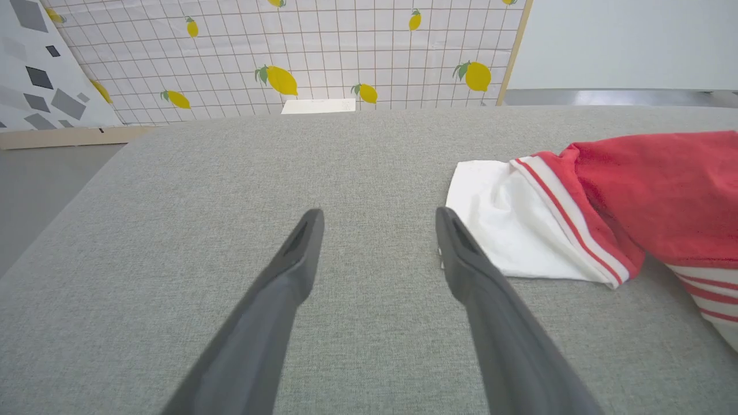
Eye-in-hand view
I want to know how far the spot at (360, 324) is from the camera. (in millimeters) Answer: 180
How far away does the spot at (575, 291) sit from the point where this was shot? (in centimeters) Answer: 18.9
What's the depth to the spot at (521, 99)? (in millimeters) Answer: 1101
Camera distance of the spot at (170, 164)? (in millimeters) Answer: 315
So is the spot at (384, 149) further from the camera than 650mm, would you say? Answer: no
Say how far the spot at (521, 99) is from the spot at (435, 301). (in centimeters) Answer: 116.5
